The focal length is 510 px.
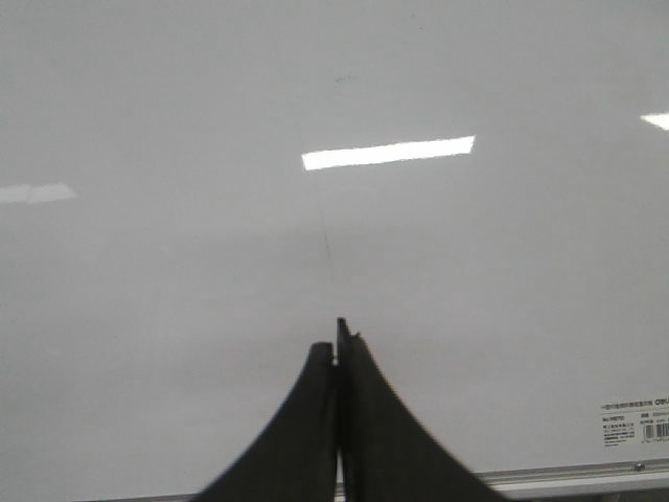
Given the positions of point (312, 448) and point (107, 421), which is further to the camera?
point (107, 421)

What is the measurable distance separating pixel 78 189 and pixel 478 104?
246mm

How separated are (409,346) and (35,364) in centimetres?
23.6

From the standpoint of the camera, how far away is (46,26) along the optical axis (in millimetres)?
318

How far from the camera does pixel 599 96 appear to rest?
0.961 feet

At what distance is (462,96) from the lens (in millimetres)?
298

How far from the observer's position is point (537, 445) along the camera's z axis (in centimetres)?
31.3

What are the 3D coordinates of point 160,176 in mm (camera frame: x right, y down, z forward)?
(-104, -38, 315)

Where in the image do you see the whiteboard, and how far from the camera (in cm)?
(158, 314), 32.0 cm

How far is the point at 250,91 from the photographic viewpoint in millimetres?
307

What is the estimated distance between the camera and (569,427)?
1.024 feet

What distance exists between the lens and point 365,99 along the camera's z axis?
0.30 metres

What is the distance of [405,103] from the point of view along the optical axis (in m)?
0.30

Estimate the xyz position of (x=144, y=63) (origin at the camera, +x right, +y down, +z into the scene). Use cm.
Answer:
(-11.2, -10.6, 31.3)

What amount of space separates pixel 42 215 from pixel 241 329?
5.67 inches

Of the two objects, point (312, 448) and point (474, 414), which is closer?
point (312, 448)

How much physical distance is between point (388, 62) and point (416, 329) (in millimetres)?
159

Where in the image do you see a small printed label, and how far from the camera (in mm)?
[638, 424], 310 mm

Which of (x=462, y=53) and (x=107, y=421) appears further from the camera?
(x=107, y=421)
